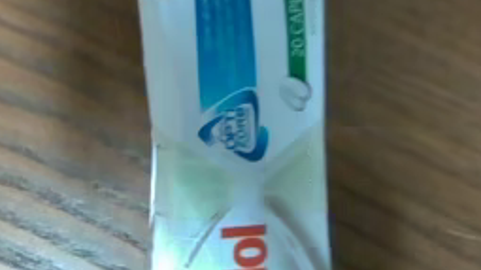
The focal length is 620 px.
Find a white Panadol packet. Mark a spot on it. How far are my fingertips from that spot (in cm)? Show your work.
Where the fingertips would meet: pixel (233, 262), depth ≈ 9.5 cm
White Panadol packet: pixel (231, 16), depth ≈ 15.4 cm
Ahead = object depth − fingertip depth = 15.4 − 9.5 = 5.9 cm
Right of the fingertips ≈ -0.1 cm
Down from the fingertips ≈ -4.1 cm
Distance = √(ahead² + right² + down²) = √(5.9² + (-0.1)² + (-4.1)²) = 7.2 cm
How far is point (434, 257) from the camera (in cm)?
19.2
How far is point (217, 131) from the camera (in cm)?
15.1
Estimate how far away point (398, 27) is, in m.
0.195
